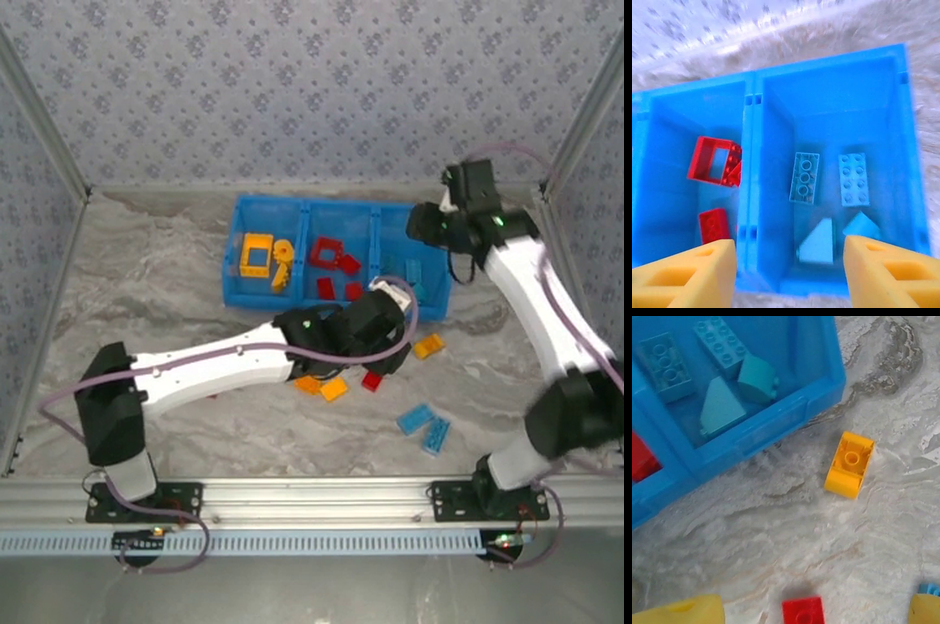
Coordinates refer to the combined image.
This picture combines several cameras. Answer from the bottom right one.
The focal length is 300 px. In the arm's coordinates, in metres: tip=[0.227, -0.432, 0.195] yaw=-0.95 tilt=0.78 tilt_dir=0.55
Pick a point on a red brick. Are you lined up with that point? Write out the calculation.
Red brick: at (804, 619)
Spot straight below the gripper: (802, 606)
Error right in the image ≈ 0.001 m
Error up in the image ≈ -0.011 m
Image right, in the arm's axes = (cos(yaw), sin(yaw)) = (cos(-0.95), sin(-0.95)) = (0.582, -0.813)
Image up, in the arm's axes = (-sin(yaw), cos(yaw)) = (0.813, 0.582)
Move = error right * image right + error up * image up = 0.001 * (0.582, -0.813) + (-0.011) * (0.813, 0.582) = (-0.008, -0.007) m
Target = tip + move = (0.227, -0.432) + (-0.008, -0.007) = (0.219, -0.439) m
Distance to move = sqrt((-0.008)^2 + (-0.007)^2) = 0.011 m
Lined up (within 0.02 m)? 0.011 < 0.02, so yes
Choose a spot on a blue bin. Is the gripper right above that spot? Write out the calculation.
Blue bin: at (823, 396)
Spot straight below the gripper: (802, 606)
Error right in the image ≈ 0.014 m
Error up in the image ≈ 0.169 m
Image right, in the arm's axes = (cos(yaw), sin(yaw)) = (cos(-0.95), sin(-0.95)) = (0.582, -0.813)
Image up, in the arm's axes = (-sin(yaw), cos(yaw)) = (0.813, 0.582)
Move = error right * image right + error up * image up = 0.014 * (0.582, -0.813) + 0.169 * (0.813, 0.582) = (0.146, 0.087) m
Target = tip + move = (0.227, -0.432) + (0.146, 0.087) = (0.373, -0.345) m
Distance to move = sqrt(0.146^2 + 0.087^2) = 0.170 m
Lined up (within 0.02 m)? 0.170 >= 0.02, so no
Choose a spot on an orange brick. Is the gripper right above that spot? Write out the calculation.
Orange brick: at (850, 464)
Spot straight below the gripper: (802, 606)
Error right in the image ≈ 0.041 m
Error up in the image ≈ 0.121 m
Image right, in the arm's axes = (cos(yaw), sin(yaw)) = (cos(-0.95), sin(-0.95)) = (0.582, -0.813)
Image up, in the arm's axes = (-sin(yaw), cos(yaw)) = (0.813, 0.582)
Move = error right * image right + error up * image up = 0.041 * (0.582, -0.813) + 0.121 * (0.813, 0.582) = (0.122, 0.037) m
Target = tip + move = (0.227, -0.432) + (0.122, 0.037) = (0.349, -0.395) m
Distance to move = sqrt(0.122^2 + 0.037^2) = 0.127 m
Lined up (within 0.02 m)? 0.127 >= 0.02, so no
